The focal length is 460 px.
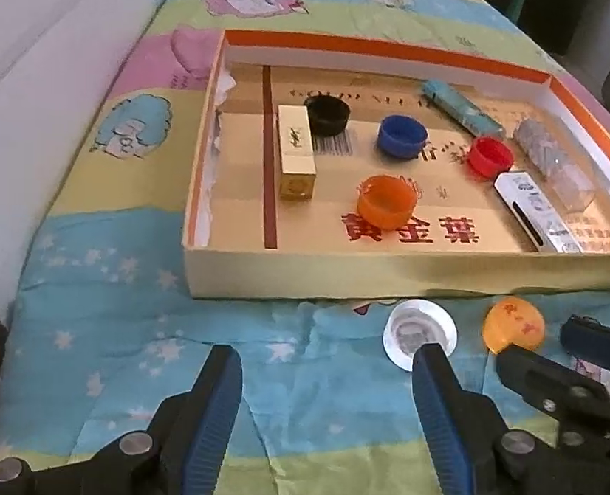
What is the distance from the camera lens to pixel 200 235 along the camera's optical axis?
20.0 cm

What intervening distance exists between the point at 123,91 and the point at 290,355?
0.788 feet

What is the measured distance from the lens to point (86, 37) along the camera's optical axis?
0.262 m

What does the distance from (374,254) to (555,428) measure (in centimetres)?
11.1

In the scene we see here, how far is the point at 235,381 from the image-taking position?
11.3cm

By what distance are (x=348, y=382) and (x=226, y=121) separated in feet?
0.578

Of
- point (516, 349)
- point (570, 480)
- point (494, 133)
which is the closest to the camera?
point (570, 480)

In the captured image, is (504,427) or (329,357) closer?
(504,427)

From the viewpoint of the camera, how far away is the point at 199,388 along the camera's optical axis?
0.320 feet

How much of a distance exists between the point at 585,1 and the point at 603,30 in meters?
0.176

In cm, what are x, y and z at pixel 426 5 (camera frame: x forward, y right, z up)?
(54.9, 16.5, 33.6)

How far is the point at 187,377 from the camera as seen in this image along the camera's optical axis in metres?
0.167

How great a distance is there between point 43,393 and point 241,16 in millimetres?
410

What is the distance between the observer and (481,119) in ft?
0.970

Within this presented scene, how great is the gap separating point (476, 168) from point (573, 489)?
0.775 feet

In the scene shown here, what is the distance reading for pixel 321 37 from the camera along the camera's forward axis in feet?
1.071

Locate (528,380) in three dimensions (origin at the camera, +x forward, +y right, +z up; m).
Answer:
(0.151, 0.083, -0.051)

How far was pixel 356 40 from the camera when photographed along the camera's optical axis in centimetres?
33.0

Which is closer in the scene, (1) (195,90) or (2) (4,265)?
(2) (4,265)

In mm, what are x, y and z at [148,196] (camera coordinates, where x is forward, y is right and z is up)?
(229, -83, 26)

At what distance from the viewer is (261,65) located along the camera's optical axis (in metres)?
0.339

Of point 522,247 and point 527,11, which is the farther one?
point 527,11

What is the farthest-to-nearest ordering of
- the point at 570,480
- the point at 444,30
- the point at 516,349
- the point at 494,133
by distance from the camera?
1. the point at 444,30
2. the point at 494,133
3. the point at 516,349
4. the point at 570,480
